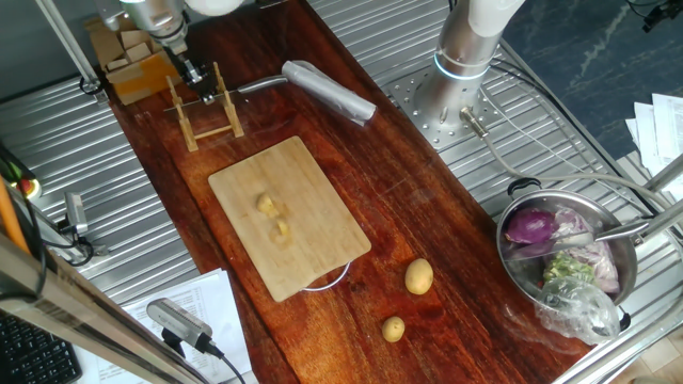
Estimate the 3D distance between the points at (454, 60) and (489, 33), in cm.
9.9
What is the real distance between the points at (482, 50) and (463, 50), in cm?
3.9
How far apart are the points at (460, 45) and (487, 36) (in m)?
0.055
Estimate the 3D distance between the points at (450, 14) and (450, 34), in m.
0.039
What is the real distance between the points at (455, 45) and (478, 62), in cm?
6.7
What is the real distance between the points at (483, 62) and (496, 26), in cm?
10.4
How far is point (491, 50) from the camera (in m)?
1.025
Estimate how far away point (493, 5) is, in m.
0.894
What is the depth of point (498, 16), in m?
0.927
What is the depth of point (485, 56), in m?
1.029
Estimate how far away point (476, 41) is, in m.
0.983
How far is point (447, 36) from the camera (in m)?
1.020
